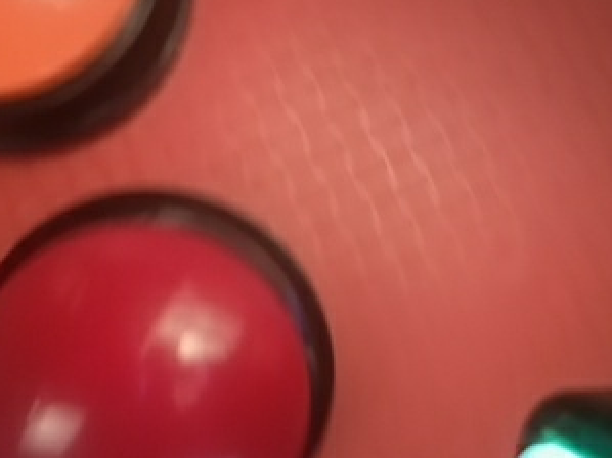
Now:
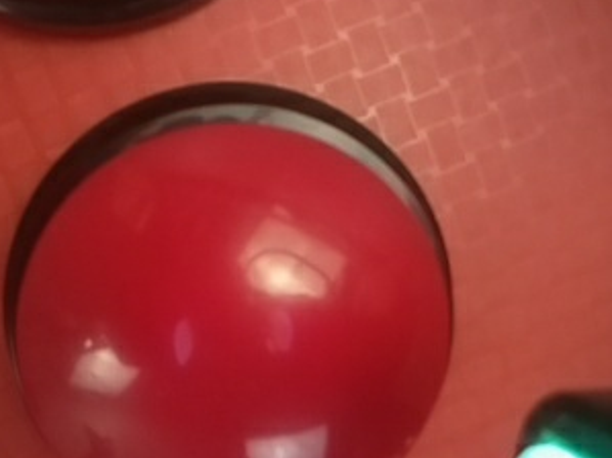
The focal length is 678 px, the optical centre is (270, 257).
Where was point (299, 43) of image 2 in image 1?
[198, 154]
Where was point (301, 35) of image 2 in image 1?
[199, 148]
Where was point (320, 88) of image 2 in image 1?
[217, 189]
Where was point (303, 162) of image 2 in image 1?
[180, 251]
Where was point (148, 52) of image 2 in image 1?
[78, 167]
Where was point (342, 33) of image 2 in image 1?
[233, 144]
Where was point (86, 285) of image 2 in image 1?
[16, 354]
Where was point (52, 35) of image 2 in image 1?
[2, 158]
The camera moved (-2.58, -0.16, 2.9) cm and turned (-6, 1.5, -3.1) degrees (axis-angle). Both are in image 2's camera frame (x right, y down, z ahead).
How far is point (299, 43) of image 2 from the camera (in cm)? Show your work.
Match in image 1: (198, 154)
Lens distortion: small
Without the rotation = (198, 154) rotated by (6, -1.5, 3.1) degrees = (186, 75)
Parallax in x = 186 - 299 = -113 px
Pixels from centre = 186 - 270 = -84 px
Depth = (focal length · move right - pixels from centre · move ahead) / parallax = (678 · (-2.58) - (-84) · 2.9) / (-113) = (-1749.24 - (-243.6)) / (-113) = -1505.64 / (-113) = 13.3 cm
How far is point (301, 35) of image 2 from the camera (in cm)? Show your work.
Match in image 1: (199, 148)
Lens distortion: small
Without the rotation = (199, 148) rotated by (6, -1.5, 3.1) degrees = (187, 69)
Parallax in x = 187 - 301 = -114 px
Pixels from centre = 187 - 270 = -83 px
Depth = (focal length · move right - pixels from centre · move ahead) / parallax = (678 · (-2.58) - (-83) · 2.9) / (-114) = (-1749.24 - (-240.7)) / (-114) = -1508.54 / (-114) = 13.2 cm
